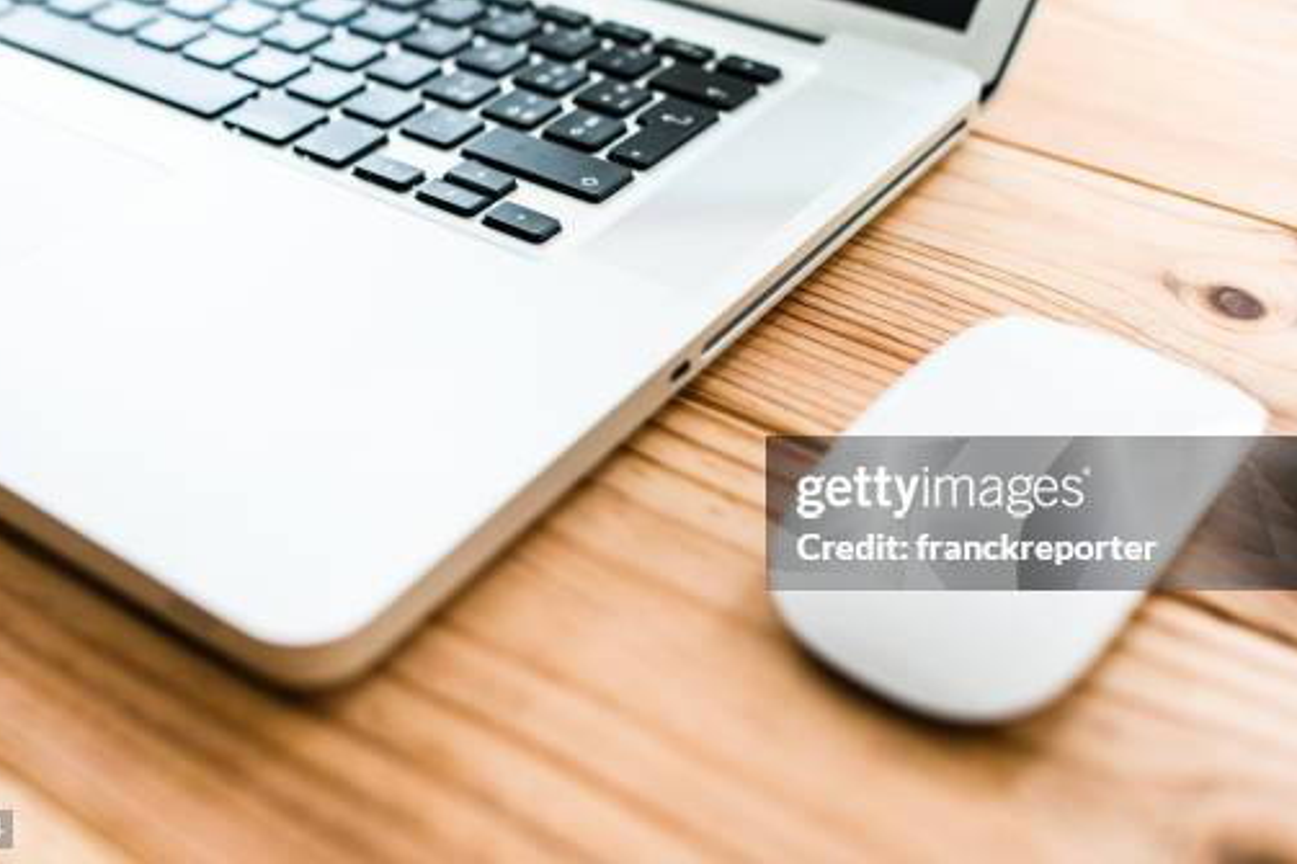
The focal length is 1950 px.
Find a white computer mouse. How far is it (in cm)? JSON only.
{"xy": [1006, 622], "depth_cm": 37.4}
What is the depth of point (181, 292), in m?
0.45
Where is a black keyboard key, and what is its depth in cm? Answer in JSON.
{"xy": [122, 63], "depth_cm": 54.6}
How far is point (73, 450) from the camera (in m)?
0.40
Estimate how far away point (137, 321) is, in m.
0.44
